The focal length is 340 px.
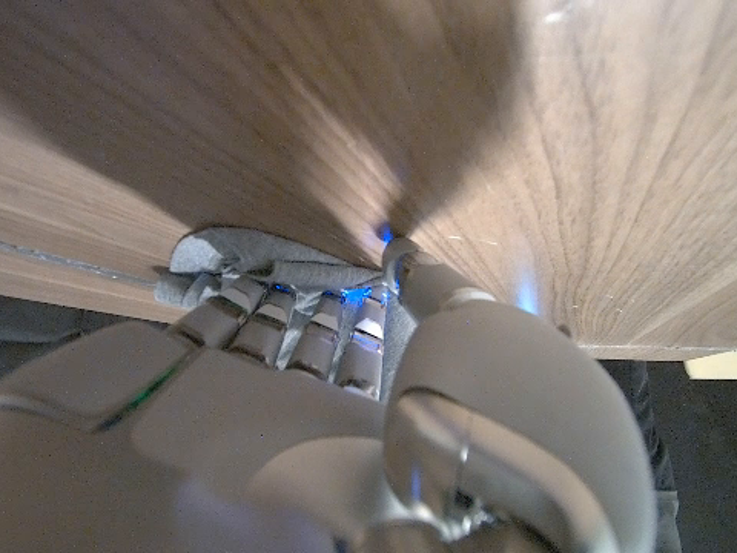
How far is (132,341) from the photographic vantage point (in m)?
0.066

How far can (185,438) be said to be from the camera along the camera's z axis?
55 millimetres

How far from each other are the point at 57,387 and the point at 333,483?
49 mm

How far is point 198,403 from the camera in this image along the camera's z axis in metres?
0.060

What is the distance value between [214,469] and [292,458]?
1.3 centimetres

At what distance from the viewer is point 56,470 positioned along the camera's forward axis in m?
0.044

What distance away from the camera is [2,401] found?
0.047 meters

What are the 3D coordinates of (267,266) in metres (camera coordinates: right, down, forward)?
(-0.041, -0.004, 0.132)

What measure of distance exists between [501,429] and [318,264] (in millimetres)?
99

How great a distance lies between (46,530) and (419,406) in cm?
5.3

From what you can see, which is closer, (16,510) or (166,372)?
(16,510)

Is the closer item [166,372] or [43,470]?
[43,470]

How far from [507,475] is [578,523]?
0.41 inches

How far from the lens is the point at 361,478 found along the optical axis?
0.188 feet

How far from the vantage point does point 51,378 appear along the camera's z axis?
53 mm

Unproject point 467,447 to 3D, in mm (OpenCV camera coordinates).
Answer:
(14, 23, 51)

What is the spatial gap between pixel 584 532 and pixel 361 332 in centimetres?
8.4

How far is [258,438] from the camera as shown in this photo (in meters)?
0.059

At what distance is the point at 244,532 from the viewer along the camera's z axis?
4.8cm

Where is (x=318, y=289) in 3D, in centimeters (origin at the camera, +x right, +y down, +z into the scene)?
(-2.1, 0.5, 14.0)
